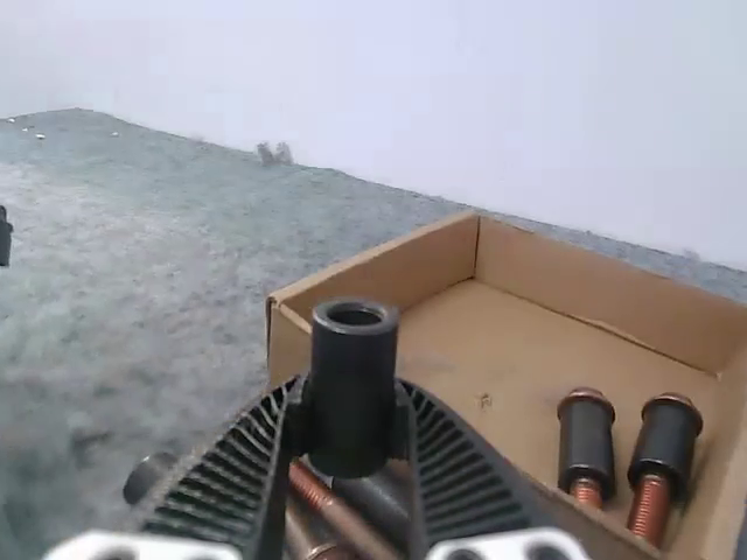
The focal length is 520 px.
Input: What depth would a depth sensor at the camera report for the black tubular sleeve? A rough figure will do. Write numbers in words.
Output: Ten centimetres
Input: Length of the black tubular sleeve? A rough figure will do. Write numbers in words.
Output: Four centimetres
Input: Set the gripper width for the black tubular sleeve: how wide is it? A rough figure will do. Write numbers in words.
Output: Two centimetres
